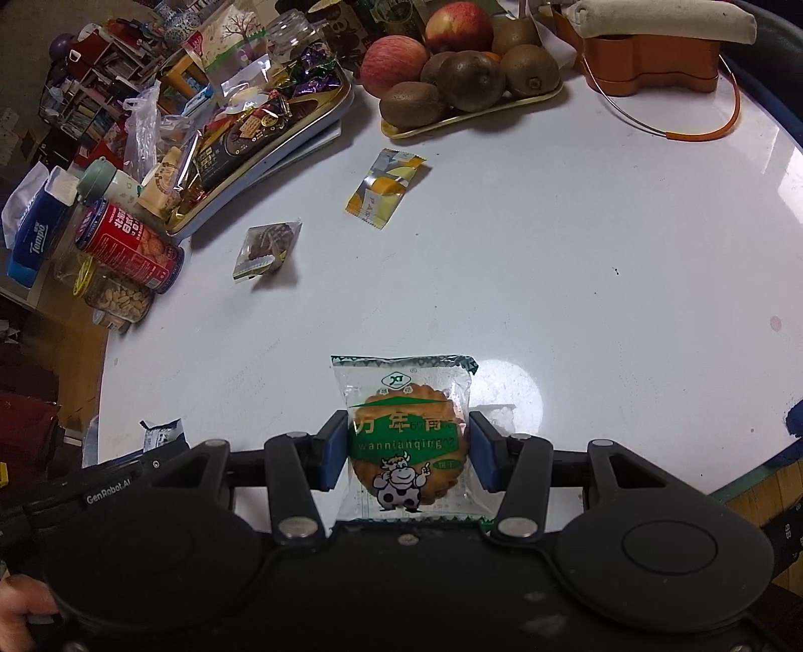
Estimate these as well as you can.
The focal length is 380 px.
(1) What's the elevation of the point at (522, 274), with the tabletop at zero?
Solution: Measured up from the tabletop, the point at (522, 274) is at 0.0 in.
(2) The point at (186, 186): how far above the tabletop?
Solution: Measured up from the tabletop, the point at (186, 186) is at 2.7 in.
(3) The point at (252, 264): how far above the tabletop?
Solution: The point at (252, 264) is 1.2 in above the tabletop.
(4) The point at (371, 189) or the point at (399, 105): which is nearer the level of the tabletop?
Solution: Of the point at (371, 189) and the point at (399, 105), the point at (371, 189) is lower.
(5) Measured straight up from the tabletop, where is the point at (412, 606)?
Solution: Relative to the tabletop, the height of the point at (412, 606) is 7.1 in.
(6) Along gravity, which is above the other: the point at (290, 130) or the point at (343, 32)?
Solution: The one that's higher is the point at (343, 32).
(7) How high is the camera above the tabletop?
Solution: The camera is 9.0 in above the tabletop.
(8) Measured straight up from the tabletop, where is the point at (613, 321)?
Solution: The point at (613, 321) is 0.0 in above the tabletop.
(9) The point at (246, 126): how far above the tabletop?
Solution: Relative to the tabletop, the height of the point at (246, 126) is 3.1 in.
